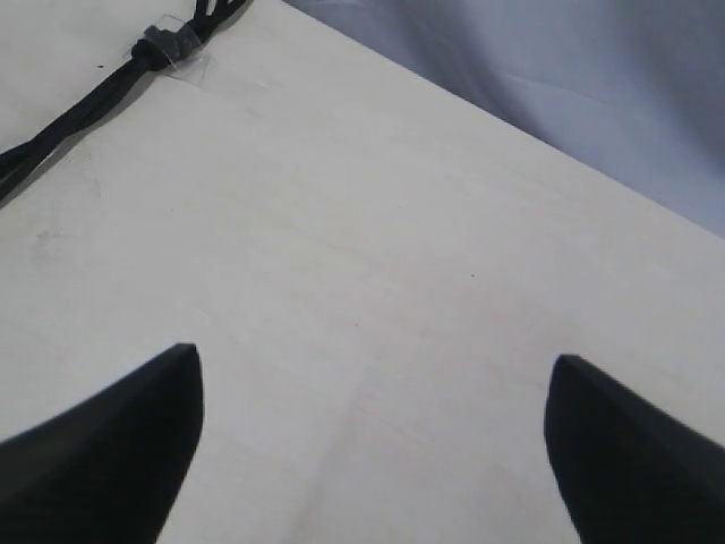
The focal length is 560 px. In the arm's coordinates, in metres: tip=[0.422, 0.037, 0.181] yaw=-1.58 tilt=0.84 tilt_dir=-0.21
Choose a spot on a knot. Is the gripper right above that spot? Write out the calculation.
Knot: at (164, 48)
Where the gripper would land: (272, 476)
Error right in the picture ≈ -0.097 m
Error up in the picture ≈ 0.275 m
Picture right, in the arm's axes = (cos(yaw), sin(yaw)) = (cos(-1.58), sin(-1.58)) = (-0.009, -1.000)
Picture up, in the arm's axes = (-sin(yaw), cos(yaw)) = (1.000, -0.009)
Move = error right * picture right + error up * picture up = -0.097 * (-0.009, -1.000) + 0.275 * (1.000, -0.009) = (0.276, 0.095) m
New position = tip + move = (0.422, 0.037) + (0.276, 0.095) = (0.698, 0.132) m
Length of the move = sqrt(0.276^2 + 0.095^2) = 0.292 m
Lined up (within 0.02 m)? 0.292 >= 0.02, so no
